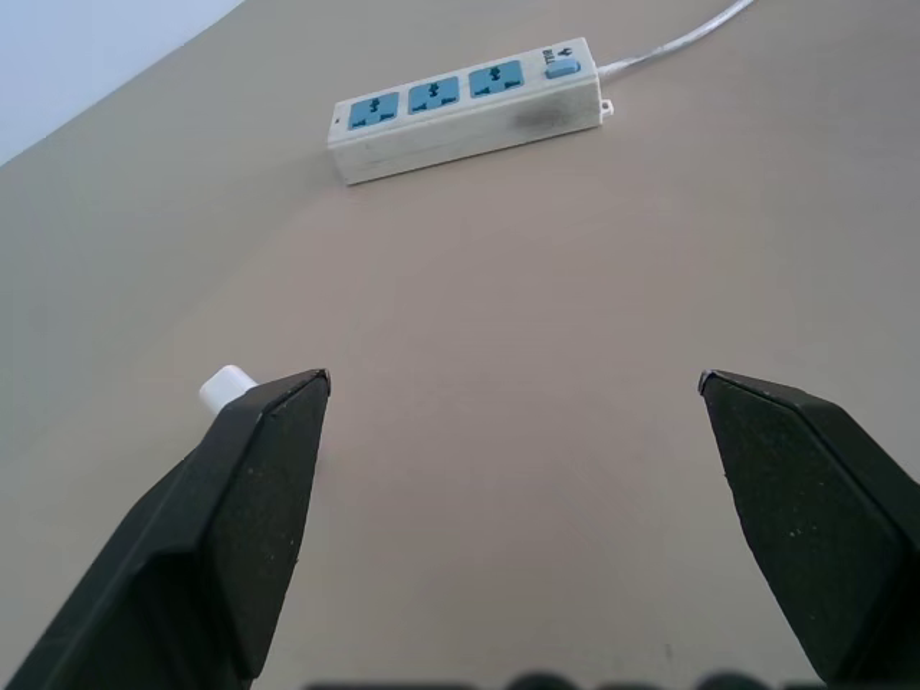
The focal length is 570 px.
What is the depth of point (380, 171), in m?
0.36
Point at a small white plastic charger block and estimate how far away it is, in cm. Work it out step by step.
Pixel: (538, 94)
Edge pixels: (330, 146), (597, 79)
Apparent size = sqrt((597 - 330)^2 + (146 - 79)^2) = 275 px
Physical size: about 16.3 cm
Distance = focal length * physical size / apparent size = 570 * 16.3 / 275 = 33.8 cm
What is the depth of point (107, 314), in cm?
35.7
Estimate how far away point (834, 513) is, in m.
0.07
